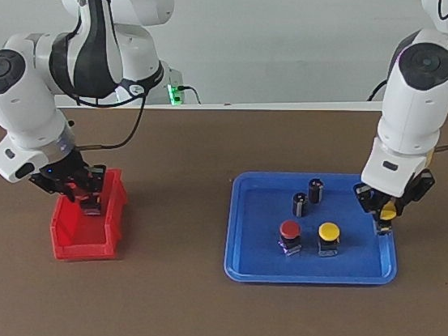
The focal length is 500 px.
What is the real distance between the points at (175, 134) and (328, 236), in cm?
48.0
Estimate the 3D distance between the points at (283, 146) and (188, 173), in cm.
23.1
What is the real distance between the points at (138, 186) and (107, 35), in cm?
39.3
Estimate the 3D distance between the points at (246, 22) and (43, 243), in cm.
109.4
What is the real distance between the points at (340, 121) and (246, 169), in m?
0.274
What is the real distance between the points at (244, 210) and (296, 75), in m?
1.044
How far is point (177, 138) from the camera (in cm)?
118.1
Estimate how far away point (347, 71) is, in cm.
194.5
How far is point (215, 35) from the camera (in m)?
1.777
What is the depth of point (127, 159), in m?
1.140
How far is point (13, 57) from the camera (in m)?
0.698
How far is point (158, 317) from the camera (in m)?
0.922
